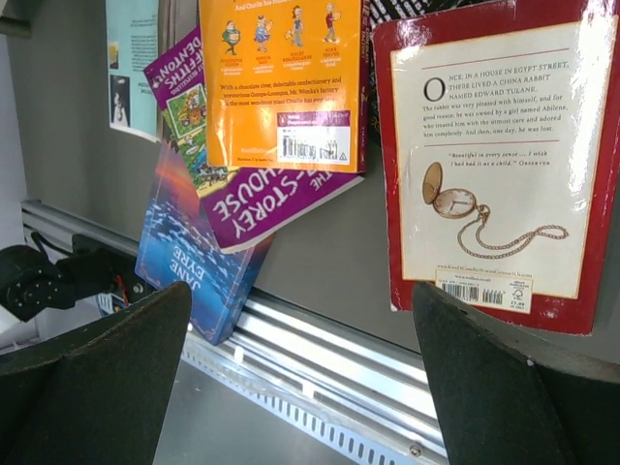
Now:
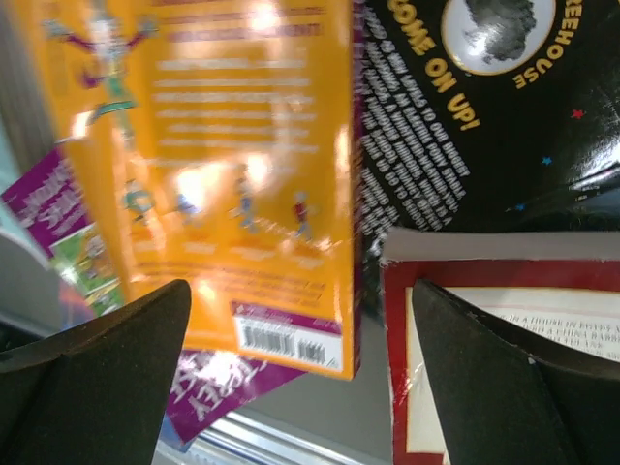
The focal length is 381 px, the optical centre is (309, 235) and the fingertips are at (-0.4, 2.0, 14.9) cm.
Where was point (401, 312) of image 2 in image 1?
[388, 77]
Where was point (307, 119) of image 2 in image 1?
out of view
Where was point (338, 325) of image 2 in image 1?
[347, 116]
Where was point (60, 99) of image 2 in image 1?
out of view
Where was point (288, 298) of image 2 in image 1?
[315, 99]
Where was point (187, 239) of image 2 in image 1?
[257, 63]
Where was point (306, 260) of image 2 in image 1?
[330, 60]
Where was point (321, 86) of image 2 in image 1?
out of view
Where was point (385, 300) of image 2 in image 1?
[376, 64]
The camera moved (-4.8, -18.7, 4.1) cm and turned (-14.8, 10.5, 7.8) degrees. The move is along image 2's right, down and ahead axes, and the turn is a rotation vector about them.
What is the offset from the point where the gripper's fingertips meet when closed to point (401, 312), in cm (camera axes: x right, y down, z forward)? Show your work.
In image 1: (388, 77)
Lens distortion: small
Corrected for the turn = (388, 77) rotated by (14.8, -10.5, -7.8) degrees = (291, -57)
Disparity in y = -57 - 312 = -369 px
Pixels from centre = -57 - 235 = -292 px
Depth = (focal length * move down - pixels from centre * move ahead) / disparity = (381 * (-18.7) - (-292) * 4.1) / (-369) = (-7124.7 - (-1197.2)) / (-369) = -5927.5 / (-369) = 16.1 cm
Right of the camera = (x - centre x) * depth / focal length = (401 - 309) * 16.1 / 381 = 3.9 cm
Down from the camera = (y - centre y) * depth / focal length = (312 - 235) * 16.1 / 381 = 3.3 cm
Offset = (right, down, depth) - fingertips = (3.9, 3.3, 16.1) - (-0.4, 2.0, 14.9) = (4.3, 1.3, 1.2) cm
Is that point where the fingertips would close? maybe
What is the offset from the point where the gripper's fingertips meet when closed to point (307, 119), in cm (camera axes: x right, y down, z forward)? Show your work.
In image 1: out of view, so can't triangulate
Estimated depth ≈ 13.8 cm
Right of the camera = (x - centre x) * depth / focal length = (307 - 309) * 13.8 / 381 = -0.1 cm
Down from the camera = (y - centre y) * depth / focal length = (119 - 235) * 13.8 / 381 = -4.2 cm
Offset = (right, down, depth) - fingertips = (-0.1, -4.2, 13.8) - (-0.4, 2.0, 14.9) = (0.3, -6.2, -1.1) cm
Is that point where the fingertips would close? no
